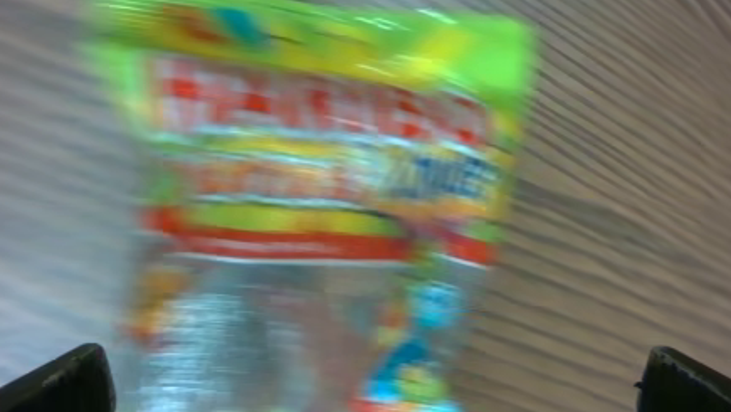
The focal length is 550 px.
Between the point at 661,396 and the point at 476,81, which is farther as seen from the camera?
the point at 476,81

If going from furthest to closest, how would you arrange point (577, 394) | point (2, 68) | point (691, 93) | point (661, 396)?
point (577, 394) > point (691, 93) > point (2, 68) > point (661, 396)

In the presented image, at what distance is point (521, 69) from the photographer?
0.201 m

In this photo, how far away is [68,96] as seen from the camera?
18.0 centimetres

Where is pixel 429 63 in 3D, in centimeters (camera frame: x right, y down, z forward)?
(2.3, -5.2, 19.5)

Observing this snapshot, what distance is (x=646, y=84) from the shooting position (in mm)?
211

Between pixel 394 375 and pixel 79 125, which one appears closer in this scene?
pixel 79 125

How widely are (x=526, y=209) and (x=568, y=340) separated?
65mm

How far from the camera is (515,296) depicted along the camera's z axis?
0.228m

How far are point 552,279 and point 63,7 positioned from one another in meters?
0.207

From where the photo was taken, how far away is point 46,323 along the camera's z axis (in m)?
0.200

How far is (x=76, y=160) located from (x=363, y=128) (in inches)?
3.92

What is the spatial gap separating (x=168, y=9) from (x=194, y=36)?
1.1 cm

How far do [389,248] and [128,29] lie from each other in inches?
4.72

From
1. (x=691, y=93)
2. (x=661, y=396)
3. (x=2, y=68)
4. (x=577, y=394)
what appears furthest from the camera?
(x=577, y=394)

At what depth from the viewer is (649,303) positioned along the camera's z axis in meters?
0.240

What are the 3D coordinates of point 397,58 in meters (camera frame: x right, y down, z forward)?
(0.012, -0.053, 0.192)

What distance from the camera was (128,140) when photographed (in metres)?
0.186

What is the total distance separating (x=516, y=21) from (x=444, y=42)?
2.9cm

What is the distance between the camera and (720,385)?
0.076 meters

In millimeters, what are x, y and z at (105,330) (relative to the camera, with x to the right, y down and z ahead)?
(-96, 46, 204)

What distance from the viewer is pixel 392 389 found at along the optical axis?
0.753 feet

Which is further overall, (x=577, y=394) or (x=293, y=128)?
(x=577, y=394)
